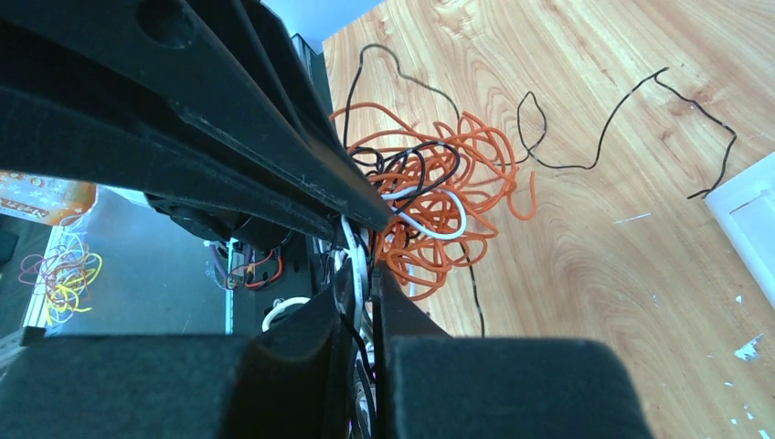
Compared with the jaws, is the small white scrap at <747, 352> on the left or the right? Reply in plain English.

Confirmed: right.

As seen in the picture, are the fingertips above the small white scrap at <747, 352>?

Yes.

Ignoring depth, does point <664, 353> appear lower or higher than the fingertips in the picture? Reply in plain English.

In the picture, point <664, 353> appears lower than the fingertips.

